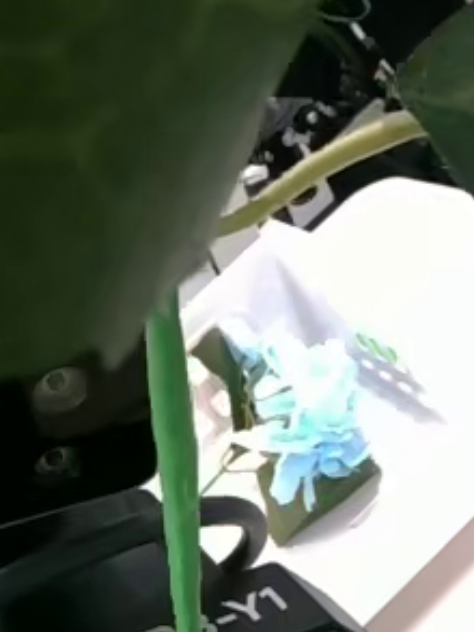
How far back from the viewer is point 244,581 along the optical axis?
0.177 m

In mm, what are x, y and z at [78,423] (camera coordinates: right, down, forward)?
(-30, 20, 157)

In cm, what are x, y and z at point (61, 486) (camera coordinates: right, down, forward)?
(-3.4, 3.3, 16.3)

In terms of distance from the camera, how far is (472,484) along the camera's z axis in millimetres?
505

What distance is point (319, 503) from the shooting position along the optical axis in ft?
1.925

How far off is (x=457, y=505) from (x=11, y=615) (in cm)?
38.4

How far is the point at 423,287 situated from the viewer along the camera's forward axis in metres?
0.728

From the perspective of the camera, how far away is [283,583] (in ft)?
0.578

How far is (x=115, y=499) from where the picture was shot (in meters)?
0.191

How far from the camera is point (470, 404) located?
21.87 inches

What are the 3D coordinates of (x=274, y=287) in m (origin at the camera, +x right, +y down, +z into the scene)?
(0.031, -0.024, 0.714)

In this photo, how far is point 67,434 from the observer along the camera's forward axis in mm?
157

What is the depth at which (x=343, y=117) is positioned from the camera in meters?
1.023
